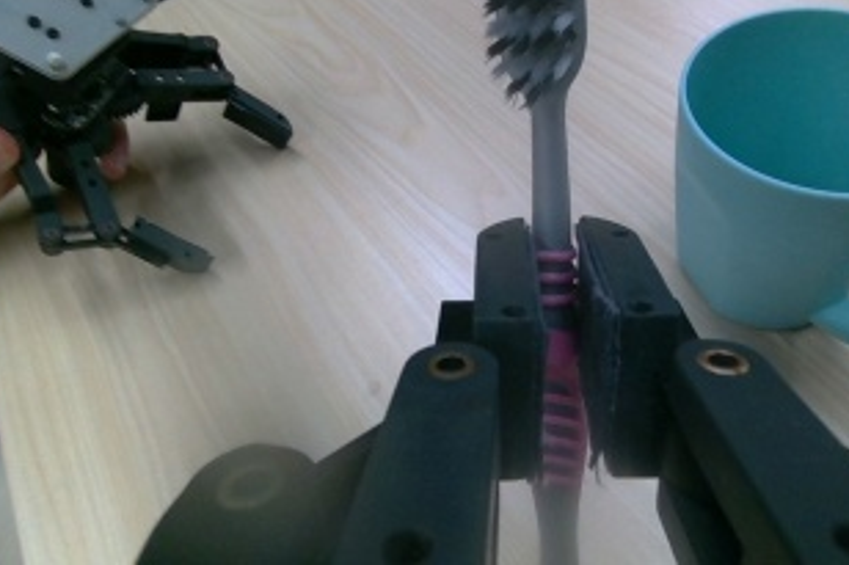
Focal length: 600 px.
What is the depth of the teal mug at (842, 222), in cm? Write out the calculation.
True size ~ 11.8 cm
Edge pixels: (842, 12), (842, 340)
Size in the image = 340 - 12 = 328 px
Distance = focal length * true size / size in the image = 600 * 11.8 / 328 = 21.6 cm
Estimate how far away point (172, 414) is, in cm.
27.0
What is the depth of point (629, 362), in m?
0.076
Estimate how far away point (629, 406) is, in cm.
7.8
